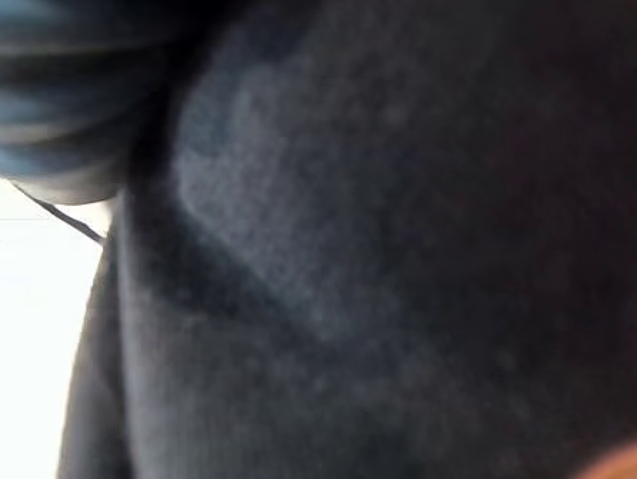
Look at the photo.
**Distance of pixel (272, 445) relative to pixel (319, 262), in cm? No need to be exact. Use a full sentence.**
The distance from pixel (319, 262) to pixel (272, 445) is 3 centimetres.

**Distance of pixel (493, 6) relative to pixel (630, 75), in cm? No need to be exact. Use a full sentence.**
The distance from pixel (630, 75) to pixel (493, 6) is 2 centimetres.

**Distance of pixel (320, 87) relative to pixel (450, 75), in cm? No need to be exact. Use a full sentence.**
The distance from pixel (450, 75) to pixel (320, 87) is 2 centimetres.

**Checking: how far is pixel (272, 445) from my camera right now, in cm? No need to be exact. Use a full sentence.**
In camera coordinates, pixel (272, 445) has a depth of 8 centimetres.

